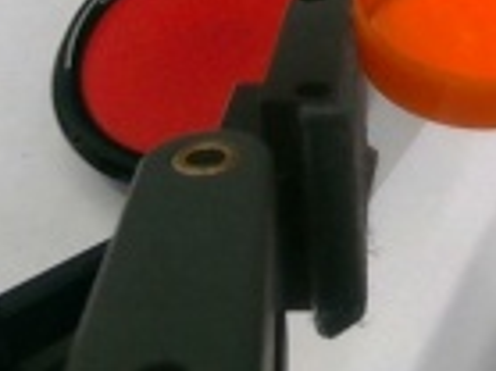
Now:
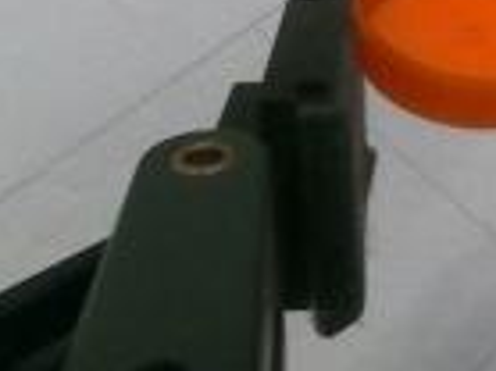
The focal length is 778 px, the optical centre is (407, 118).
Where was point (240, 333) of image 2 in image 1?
on the gripper
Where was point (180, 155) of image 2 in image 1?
on the gripper
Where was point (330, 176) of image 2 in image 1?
on the gripper
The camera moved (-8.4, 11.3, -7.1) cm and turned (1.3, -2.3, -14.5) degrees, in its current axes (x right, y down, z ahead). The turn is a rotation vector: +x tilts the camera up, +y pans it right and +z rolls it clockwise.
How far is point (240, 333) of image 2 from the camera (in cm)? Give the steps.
Match in image 1: it moves with the camera, so can't triangulate
Estimated depth: about 5.8 cm
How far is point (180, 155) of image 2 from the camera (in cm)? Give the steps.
Match in image 1: it moves with the camera, so can't triangulate
Estimated depth: about 7.8 cm
